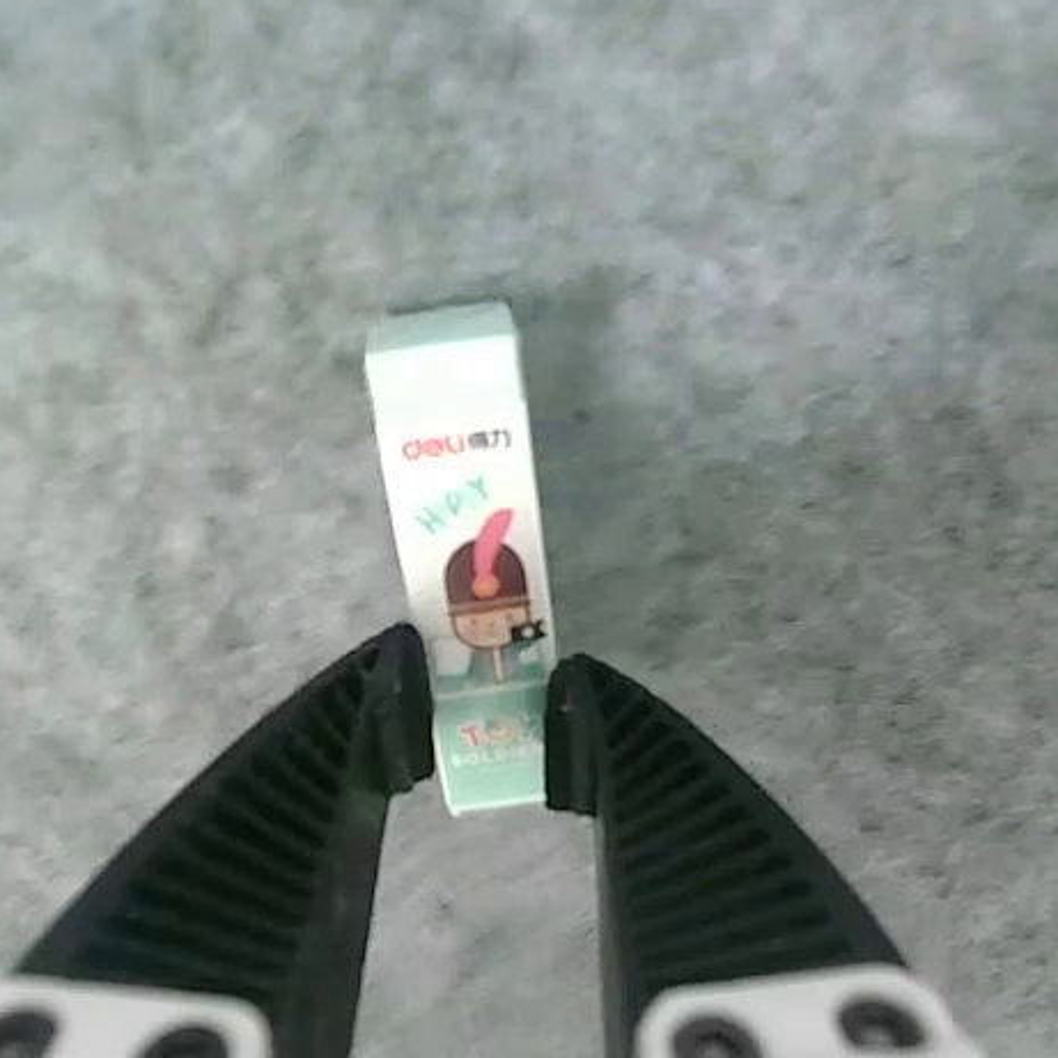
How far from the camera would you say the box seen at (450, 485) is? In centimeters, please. 11.0 centimeters
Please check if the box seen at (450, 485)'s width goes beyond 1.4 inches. Nope
